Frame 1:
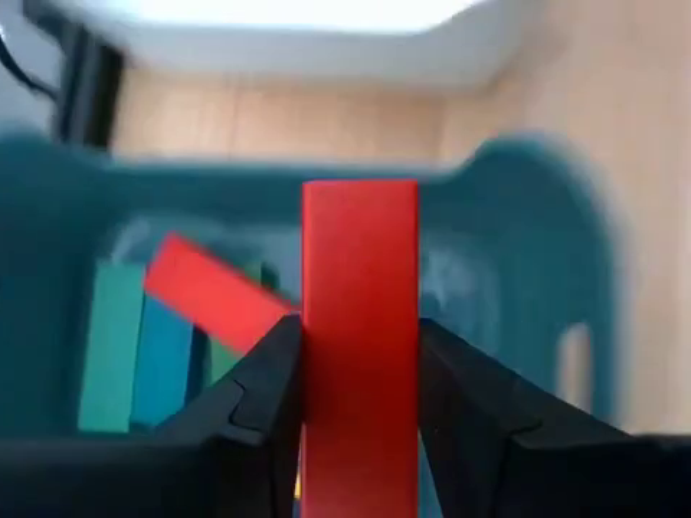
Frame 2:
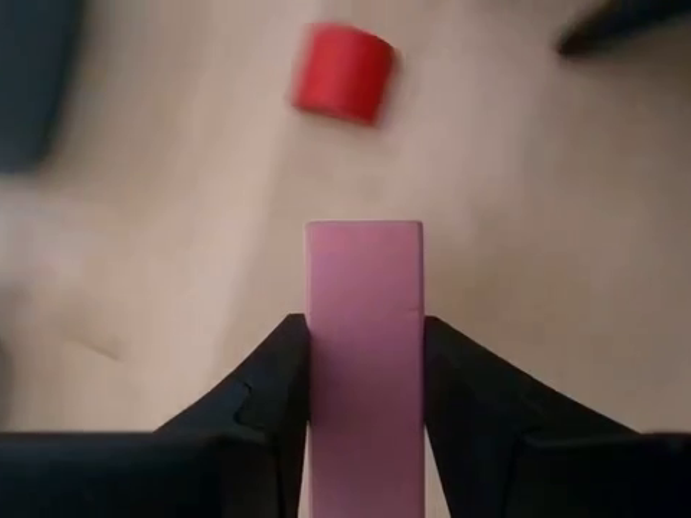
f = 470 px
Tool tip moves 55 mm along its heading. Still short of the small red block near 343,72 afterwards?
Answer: Yes.
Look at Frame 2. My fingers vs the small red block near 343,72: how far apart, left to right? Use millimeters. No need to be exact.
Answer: Left: 1 mm.
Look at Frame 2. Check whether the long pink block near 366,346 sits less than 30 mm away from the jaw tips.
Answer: Yes.
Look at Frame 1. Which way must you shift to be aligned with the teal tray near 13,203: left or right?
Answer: Left.
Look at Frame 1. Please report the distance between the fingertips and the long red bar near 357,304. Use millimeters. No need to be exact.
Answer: 21 mm.
